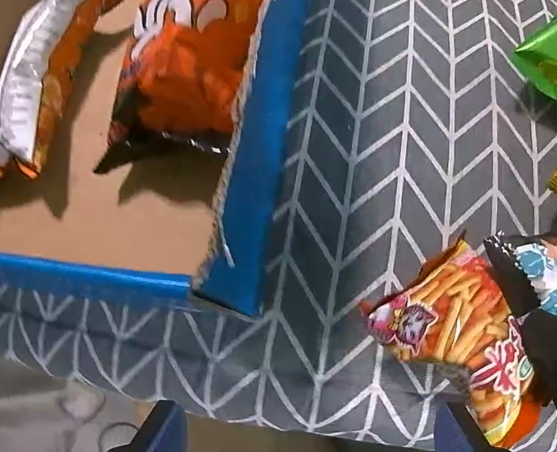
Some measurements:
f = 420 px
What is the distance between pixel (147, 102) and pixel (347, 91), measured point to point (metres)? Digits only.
0.11
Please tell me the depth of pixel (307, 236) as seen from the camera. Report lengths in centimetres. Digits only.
21
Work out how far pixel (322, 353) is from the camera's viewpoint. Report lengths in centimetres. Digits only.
19
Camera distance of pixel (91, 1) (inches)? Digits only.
9
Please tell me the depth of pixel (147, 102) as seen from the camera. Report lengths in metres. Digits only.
0.18
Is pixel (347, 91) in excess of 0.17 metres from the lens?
yes
